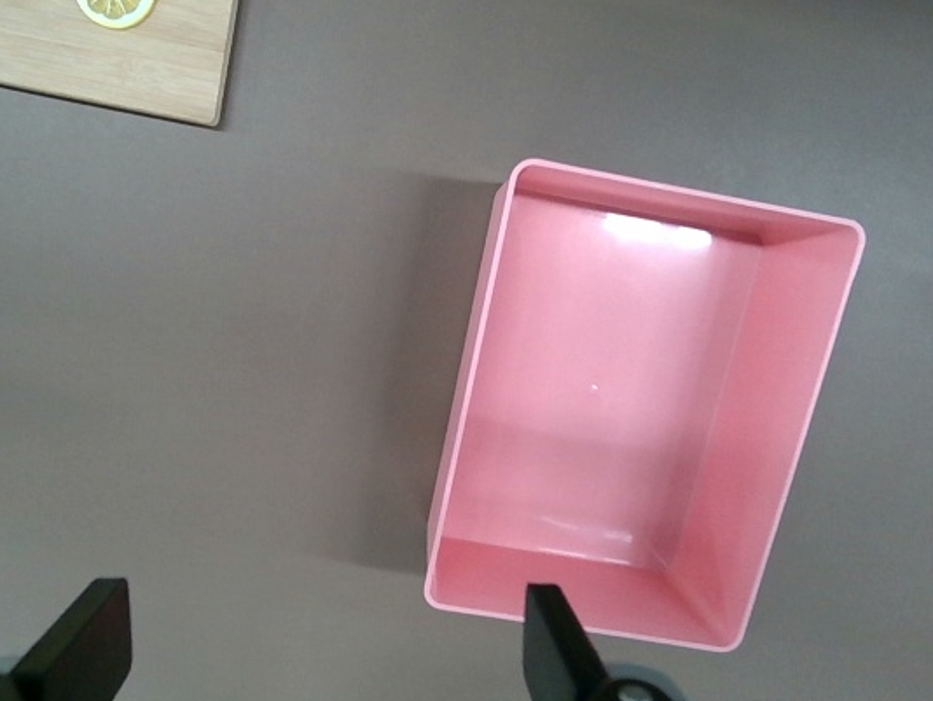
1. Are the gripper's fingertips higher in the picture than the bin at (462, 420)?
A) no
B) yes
A)
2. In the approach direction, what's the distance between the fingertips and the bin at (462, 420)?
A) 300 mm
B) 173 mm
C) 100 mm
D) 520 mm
A)
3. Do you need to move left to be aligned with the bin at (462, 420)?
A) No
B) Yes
A)
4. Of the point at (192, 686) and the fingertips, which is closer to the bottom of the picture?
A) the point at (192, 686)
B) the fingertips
A)
